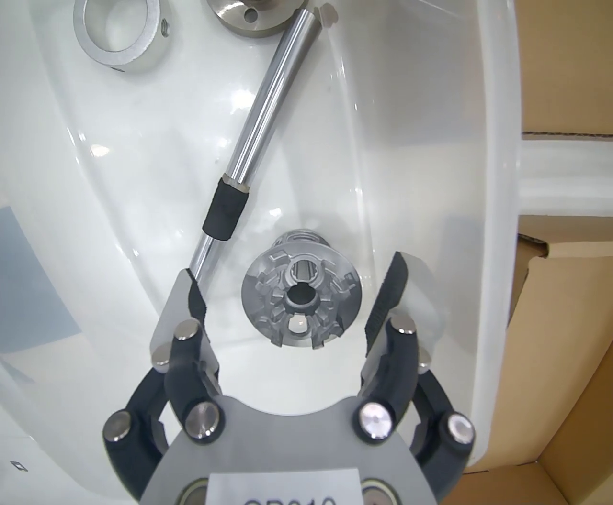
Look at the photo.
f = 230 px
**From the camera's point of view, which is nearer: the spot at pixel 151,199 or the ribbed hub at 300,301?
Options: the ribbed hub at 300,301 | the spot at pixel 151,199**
the ribbed hub at 300,301

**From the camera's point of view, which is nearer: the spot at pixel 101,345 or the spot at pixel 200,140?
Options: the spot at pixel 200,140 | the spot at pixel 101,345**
the spot at pixel 200,140

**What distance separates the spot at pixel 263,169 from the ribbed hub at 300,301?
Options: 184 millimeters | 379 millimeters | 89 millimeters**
89 millimeters

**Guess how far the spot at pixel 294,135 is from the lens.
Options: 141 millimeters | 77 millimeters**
141 millimeters

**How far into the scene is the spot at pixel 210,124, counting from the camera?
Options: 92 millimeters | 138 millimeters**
138 millimeters

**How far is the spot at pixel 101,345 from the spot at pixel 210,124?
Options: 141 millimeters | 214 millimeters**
214 millimeters

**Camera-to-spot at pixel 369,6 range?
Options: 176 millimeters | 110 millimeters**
110 millimeters

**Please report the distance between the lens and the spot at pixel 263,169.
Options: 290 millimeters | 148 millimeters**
148 millimeters

